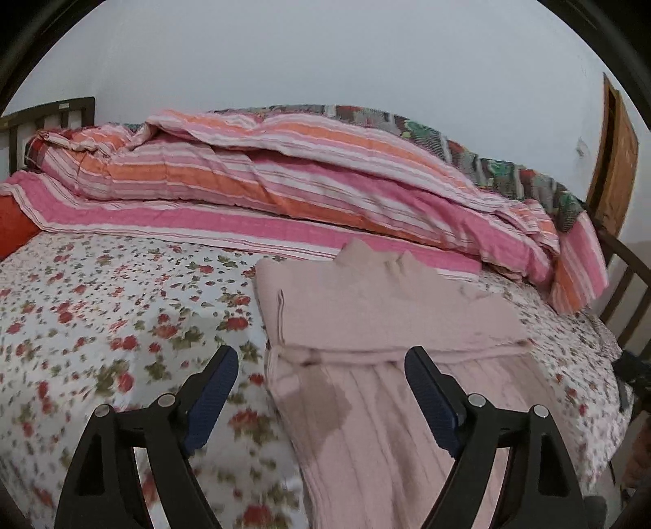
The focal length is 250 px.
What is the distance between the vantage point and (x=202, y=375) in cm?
8.1

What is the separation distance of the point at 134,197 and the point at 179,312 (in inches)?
13.66

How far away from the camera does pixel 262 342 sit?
23.1 centimetres

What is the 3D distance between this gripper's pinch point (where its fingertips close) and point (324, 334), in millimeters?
99

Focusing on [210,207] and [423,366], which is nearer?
[423,366]

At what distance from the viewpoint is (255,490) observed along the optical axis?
0.118 meters

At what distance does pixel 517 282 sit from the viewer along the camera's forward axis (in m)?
0.537

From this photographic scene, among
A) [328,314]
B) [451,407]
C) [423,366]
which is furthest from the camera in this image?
[328,314]

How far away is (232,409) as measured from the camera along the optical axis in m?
0.164

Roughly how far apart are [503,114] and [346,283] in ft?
2.480

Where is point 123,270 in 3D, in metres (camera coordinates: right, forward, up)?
(-0.264, 0.257, 0.016)

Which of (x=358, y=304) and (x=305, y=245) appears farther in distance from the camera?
(x=305, y=245)

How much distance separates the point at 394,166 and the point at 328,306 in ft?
0.979

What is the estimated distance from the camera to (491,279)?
1.664 ft

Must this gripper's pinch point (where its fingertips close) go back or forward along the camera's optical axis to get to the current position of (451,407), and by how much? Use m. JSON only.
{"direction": "back", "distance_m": 0.064}

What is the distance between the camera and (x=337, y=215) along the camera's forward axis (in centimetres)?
44.2

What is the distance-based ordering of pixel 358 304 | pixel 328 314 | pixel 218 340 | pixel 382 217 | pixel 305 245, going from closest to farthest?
1. pixel 218 340
2. pixel 328 314
3. pixel 358 304
4. pixel 305 245
5. pixel 382 217

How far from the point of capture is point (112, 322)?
0.192 m

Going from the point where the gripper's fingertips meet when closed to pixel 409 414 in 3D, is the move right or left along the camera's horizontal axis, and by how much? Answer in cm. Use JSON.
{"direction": "right", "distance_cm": 7.4}

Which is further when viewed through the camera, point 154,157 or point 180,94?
point 180,94

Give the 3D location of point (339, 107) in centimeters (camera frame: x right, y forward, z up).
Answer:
(4.4, 49.1, 41.9)

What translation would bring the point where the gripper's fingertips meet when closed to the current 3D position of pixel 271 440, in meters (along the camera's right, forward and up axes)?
(-0.036, 0.020, -0.078)

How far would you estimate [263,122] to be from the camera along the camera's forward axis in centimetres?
41.4

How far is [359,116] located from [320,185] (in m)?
0.242

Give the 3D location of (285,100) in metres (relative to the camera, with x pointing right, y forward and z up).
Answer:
(-0.097, 0.533, 0.487)

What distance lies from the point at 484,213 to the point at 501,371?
38.7 centimetres

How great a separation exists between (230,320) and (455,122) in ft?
2.399
